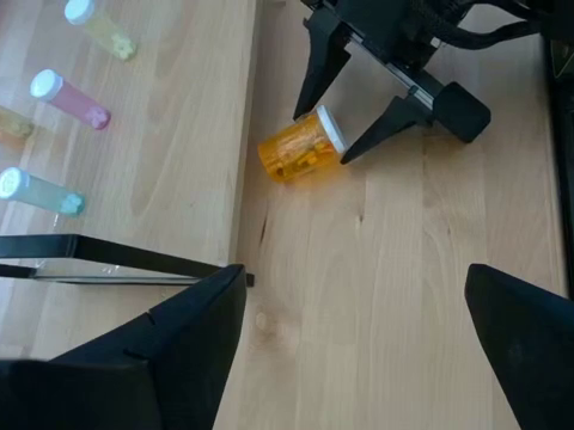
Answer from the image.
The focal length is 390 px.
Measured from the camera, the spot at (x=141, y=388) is 5.8 cm away.
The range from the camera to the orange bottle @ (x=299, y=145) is 31.6 cm.
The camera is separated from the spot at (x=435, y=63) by 33.5 cm.
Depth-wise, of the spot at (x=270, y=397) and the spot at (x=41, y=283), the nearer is the spot at (x=270, y=397).
